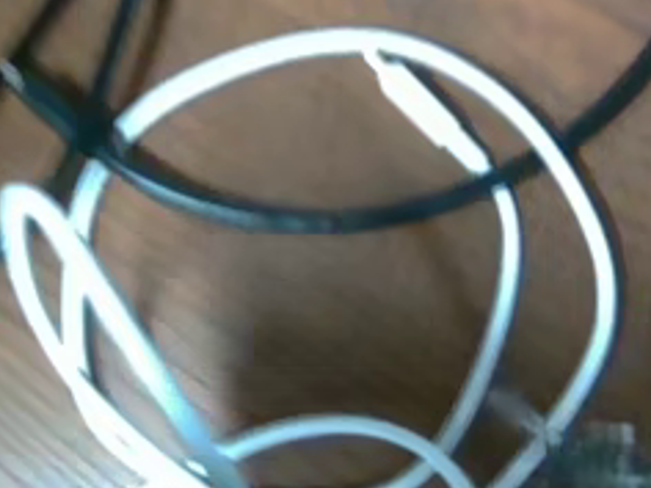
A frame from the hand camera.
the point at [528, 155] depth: 0.179 m
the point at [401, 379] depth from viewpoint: 0.173 m
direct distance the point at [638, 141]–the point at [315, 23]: 0.066 m
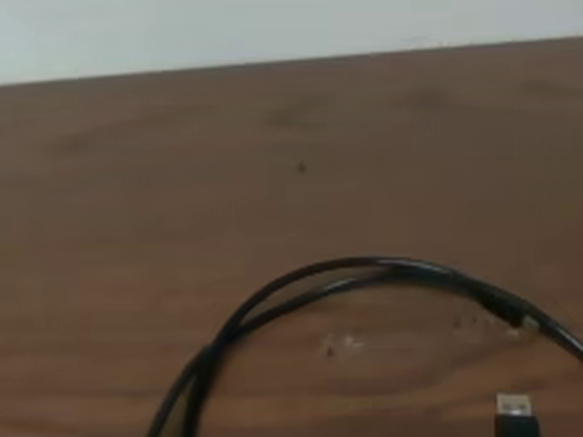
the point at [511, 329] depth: 0.362 m
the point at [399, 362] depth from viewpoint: 0.349 m
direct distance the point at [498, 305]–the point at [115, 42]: 0.347 m
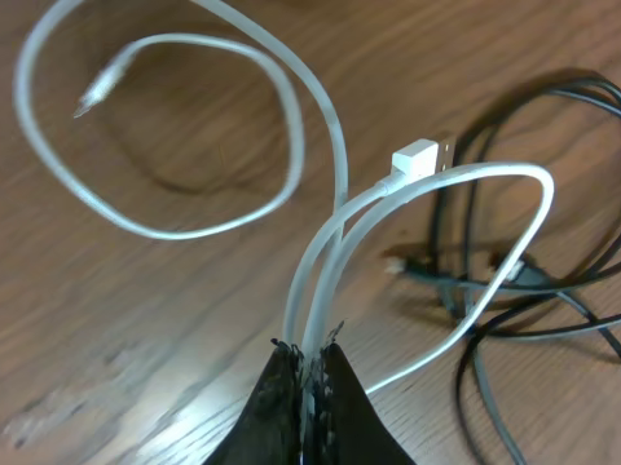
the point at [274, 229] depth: 0.210 m
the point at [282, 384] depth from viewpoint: 0.077 m
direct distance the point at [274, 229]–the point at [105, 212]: 0.080 m
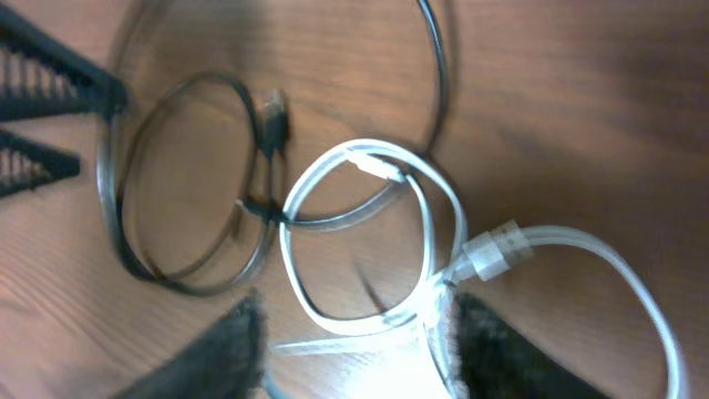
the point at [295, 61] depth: 0.235 m
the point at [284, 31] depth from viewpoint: 0.245 m
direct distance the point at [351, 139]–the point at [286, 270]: 0.084 m
